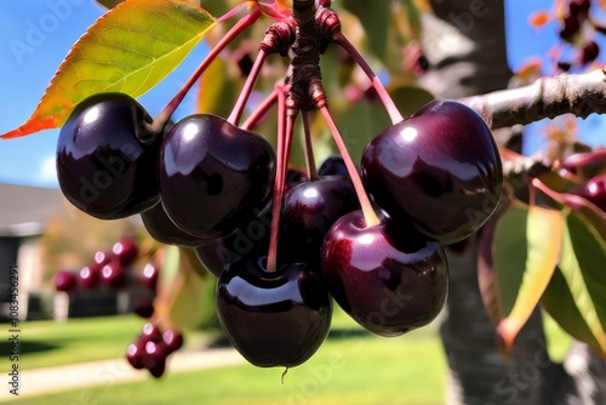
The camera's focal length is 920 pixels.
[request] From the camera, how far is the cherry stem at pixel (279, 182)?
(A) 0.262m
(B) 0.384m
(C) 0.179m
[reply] C
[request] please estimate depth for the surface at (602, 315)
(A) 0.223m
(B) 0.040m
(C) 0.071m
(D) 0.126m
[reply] A
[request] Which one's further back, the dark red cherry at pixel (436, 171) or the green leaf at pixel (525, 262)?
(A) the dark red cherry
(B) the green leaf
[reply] B
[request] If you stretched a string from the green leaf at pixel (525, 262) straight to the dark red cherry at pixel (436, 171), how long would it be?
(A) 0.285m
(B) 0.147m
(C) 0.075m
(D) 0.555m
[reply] C
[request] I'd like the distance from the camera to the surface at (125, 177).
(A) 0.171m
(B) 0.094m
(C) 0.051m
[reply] A
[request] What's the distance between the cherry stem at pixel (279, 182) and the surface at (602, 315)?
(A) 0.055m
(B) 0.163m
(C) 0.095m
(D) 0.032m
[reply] C
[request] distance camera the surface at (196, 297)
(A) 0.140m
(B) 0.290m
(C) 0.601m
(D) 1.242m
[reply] B
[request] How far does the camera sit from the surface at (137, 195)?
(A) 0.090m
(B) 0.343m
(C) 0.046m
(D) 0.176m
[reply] D
